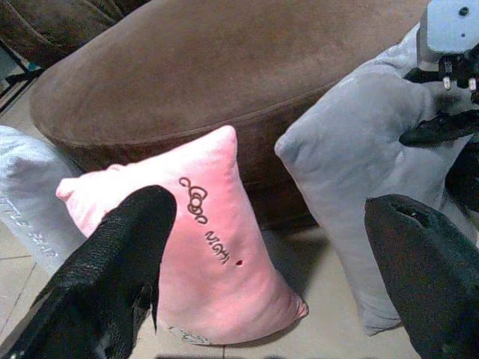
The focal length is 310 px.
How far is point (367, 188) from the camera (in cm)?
31.1
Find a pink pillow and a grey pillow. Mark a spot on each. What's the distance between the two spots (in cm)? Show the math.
Pink pillow: at (225, 295), depth ≈ 42.3 cm
Grey pillow: at (34, 167), depth ≈ 43.3 cm
Difference in the image plane ≈ 32.8 cm
Depth difference = 43.3 - 42.3 = 1.0 cm
Straight-line distance = √(difference in the image plane² + depth difference²) = √(32.8² + 1.0²) = 32.8 cm
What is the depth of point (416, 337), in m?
0.075
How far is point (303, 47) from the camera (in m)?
0.376
